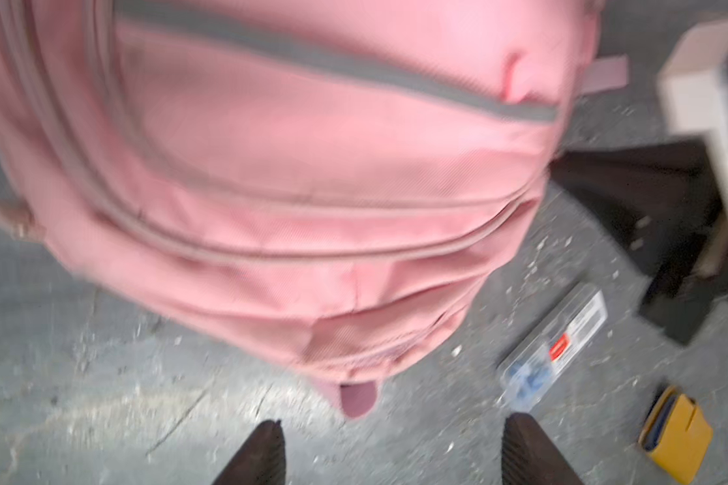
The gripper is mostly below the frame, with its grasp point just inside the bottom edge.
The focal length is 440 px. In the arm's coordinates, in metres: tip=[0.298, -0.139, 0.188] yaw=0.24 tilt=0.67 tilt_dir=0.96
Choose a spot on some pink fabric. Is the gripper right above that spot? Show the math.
Pink fabric: pixel (306, 210)
Going straight down, the gripper lands at: (259, 312)
Gap right in the picture ~ 0.014 m
Gap up in the picture ~ 0.043 m
Picture right, in the arm's axes = (cos(yaw), sin(yaw)) = (cos(0.24), sin(0.24)) = (0.971, 0.238)
Picture up, in the arm's axes = (-sin(yaw), cos(yaw)) = (-0.238, 0.971)
Move = gap right * picture right + gap up * picture up = 0.014 * (0.971, 0.238) + 0.043 * (-0.238, 0.971) = (0.003, 0.045) m
Target = tip + move = (0.298, -0.139) + (0.003, 0.045) = (0.301, -0.094) m
Length of the move = sqrt(0.003**2 + 0.045**2) = 0.045 m
Lined up (within 0.02 m)? 0.045 >= 0.02, so no
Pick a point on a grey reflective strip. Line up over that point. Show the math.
Grey reflective strip: pixel (158, 12)
Going straight down, the gripper lands at: (259, 312)
Gap right in the picture ~ -0.037 m
Gap up in the picture ~ 0.103 m
Picture right, in the arm's axes = (cos(yaw), sin(yaw)) = (cos(0.24), sin(0.24)) = (0.971, 0.238)
Picture up, in the arm's axes = (-sin(yaw), cos(yaw)) = (-0.238, 0.971)
Move = gap right * picture right + gap up * picture up = -0.037 * (0.971, 0.238) + 0.103 * (-0.238, 0.971) = (-0.060, 0.091) m
Target = tip + move = (0.298, -0.139) + (-0.060, 0.091) = (0.238, -0.048) m
Length of the move = sqrt((-0.060)**2 + 0.091**2) = 0.109 m
Lined up before moving (within 0.02 m)? 0.109 >= 0.02, so no
